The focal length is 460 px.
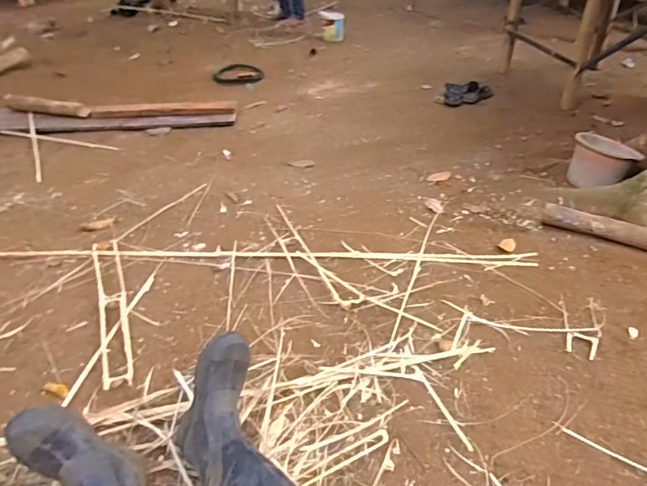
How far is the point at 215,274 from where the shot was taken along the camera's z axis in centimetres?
144.2

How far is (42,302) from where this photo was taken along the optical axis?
135.2 cm

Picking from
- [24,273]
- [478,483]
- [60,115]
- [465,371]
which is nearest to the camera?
[478,483]

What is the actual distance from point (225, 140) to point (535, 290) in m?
1.586

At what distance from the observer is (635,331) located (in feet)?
3.709

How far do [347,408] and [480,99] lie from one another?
2.199m

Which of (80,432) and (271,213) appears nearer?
(80,432)

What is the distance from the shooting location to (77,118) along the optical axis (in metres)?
2.446

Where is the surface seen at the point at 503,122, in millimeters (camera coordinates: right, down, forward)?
(955, -639, 2387)

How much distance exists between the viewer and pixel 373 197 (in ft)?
5.959

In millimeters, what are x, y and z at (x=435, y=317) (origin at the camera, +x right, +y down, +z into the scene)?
(307, 202, 1242)

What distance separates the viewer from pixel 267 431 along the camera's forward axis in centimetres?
95.4

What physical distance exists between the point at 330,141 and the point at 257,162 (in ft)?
1.258

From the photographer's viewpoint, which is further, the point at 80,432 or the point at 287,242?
the point at 287,242

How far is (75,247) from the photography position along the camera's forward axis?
1583 millimetres

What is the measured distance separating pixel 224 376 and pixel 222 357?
3.6 centimetres

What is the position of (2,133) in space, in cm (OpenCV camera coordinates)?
(-150.7, -51.5, 229.5)

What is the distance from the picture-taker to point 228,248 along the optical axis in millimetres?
1566

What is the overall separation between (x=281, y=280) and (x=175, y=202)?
65.3 centimetres

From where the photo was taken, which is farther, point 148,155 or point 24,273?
point 148,155

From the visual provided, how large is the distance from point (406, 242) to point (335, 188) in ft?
1.497

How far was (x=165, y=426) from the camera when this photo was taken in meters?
0.986

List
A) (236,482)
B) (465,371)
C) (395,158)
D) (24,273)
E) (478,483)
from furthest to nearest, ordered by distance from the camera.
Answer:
1. (395,158)
2. (24,273)
3. (465,371)
4. (478,483)
5. (236,482)
